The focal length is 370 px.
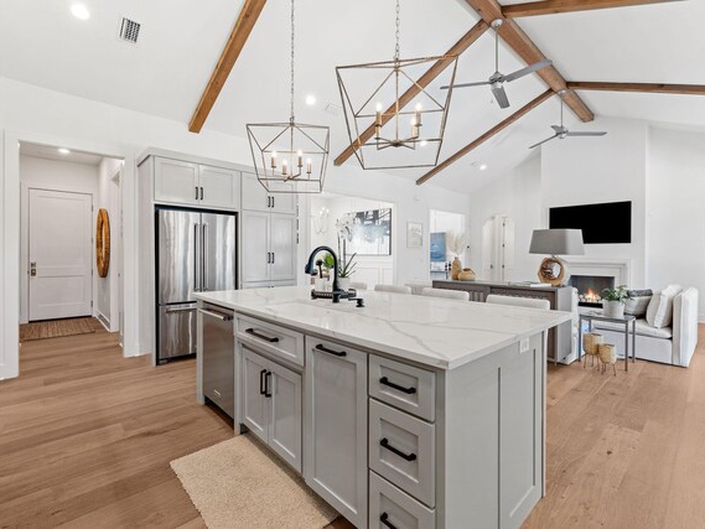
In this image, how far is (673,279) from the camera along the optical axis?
6855 mm

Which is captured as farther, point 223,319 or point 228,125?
point 228,125

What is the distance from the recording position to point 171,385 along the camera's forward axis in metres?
3.43

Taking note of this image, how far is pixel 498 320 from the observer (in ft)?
6.00

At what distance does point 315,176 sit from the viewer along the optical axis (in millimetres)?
6373

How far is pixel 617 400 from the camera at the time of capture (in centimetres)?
311

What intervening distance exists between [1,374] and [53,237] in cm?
387

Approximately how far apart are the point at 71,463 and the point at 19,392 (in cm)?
167

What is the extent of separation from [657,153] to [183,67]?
26.9 ft

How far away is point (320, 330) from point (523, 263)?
813 centimetres

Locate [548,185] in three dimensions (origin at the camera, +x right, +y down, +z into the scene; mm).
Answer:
(4117, -1665, 7711)

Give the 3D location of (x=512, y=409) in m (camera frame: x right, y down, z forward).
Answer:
(0.69, 0.62, 1.57)

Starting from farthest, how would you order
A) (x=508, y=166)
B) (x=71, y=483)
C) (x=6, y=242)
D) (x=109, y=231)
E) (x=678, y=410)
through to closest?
(x=508, y=166)
(x=109, y=231)
(x=6, y=242)
(x=678, y=410)
(x=71, y=483)

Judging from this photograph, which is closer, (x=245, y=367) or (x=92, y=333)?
(x=245, y=367)

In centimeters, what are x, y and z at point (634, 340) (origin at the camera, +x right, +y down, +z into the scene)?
(329, 88, 426)

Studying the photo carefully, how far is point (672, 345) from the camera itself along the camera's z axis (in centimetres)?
403

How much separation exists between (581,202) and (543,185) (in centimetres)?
84

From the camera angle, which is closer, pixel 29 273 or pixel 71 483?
pixel 71 483

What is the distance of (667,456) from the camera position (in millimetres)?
2250

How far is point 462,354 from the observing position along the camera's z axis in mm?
1185

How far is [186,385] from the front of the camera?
11.2 feet

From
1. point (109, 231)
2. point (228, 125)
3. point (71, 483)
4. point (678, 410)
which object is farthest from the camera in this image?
point (109, 231)

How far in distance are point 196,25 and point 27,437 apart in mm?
3690
